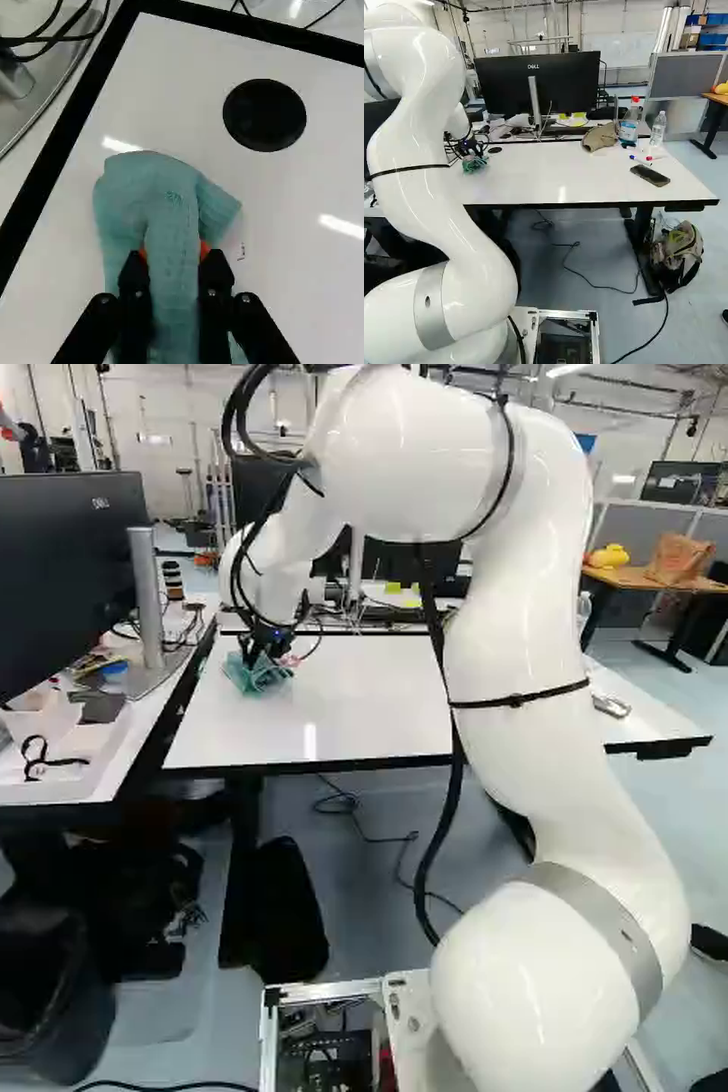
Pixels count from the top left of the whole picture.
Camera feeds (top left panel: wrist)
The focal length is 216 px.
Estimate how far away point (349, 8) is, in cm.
25.3
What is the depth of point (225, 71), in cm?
24.7
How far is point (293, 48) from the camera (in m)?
0.252
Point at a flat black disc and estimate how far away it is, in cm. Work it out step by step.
Position in the image: (264, 116)
Edge pixels: (223, 115), (306, 115)
Size in pixels = 306 - 223 = 83 px
True size ≈ 9.0 cm
Distance = focal length × true size / size in pixels = 216 × 9.0 / 83 = 23.4 cm
